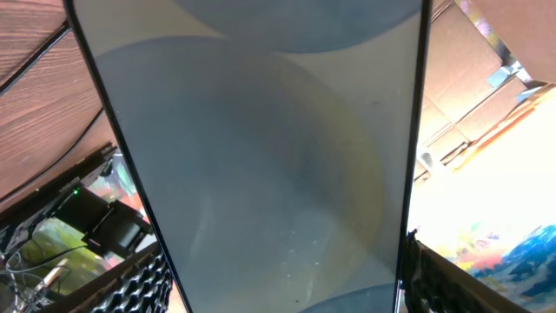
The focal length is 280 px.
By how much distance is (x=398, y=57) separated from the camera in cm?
6.2

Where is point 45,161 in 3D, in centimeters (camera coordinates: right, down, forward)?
(-32.4, 0.6, 38.8)

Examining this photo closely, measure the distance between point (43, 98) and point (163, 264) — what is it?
0.30 meters

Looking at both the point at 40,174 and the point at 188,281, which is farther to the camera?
the point at 40,174

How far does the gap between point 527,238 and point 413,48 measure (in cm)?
152.1

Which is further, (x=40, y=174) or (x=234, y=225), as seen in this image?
(x=40, y=174)

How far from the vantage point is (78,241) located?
1.449 ft

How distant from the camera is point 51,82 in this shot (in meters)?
0.28

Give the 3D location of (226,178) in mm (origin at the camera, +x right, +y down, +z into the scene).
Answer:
(-14, 6, 76)

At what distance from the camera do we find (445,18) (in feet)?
2.69

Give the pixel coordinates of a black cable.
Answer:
[35, 59]

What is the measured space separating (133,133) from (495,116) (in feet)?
3.79

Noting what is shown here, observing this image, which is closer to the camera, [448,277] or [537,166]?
[448,277]

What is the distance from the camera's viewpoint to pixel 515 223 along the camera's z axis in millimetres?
1121

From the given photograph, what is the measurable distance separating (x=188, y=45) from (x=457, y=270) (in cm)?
8.4

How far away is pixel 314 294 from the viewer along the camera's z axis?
9.4 cm

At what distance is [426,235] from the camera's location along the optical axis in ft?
3.89

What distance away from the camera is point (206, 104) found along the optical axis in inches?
2.64
